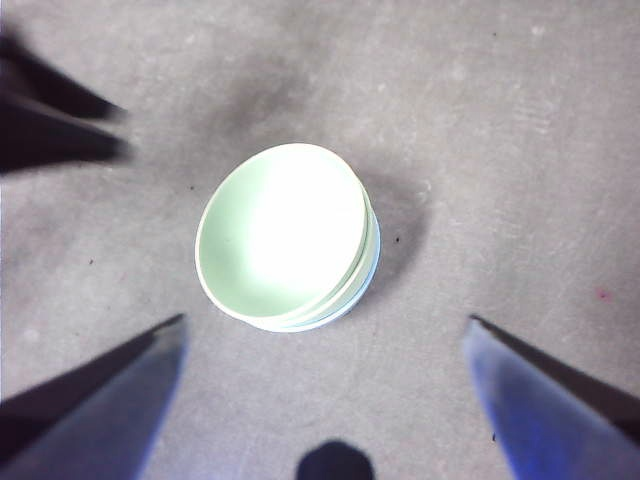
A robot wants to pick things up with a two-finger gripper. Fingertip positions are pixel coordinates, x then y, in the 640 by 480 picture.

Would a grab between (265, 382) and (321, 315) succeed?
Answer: No

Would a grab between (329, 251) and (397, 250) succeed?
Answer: Yes

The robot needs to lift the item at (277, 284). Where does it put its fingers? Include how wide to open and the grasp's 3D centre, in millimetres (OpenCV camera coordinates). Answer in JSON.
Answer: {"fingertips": [[348, 226], [383, 231]], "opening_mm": 26, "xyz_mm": [27, -7, 326]}

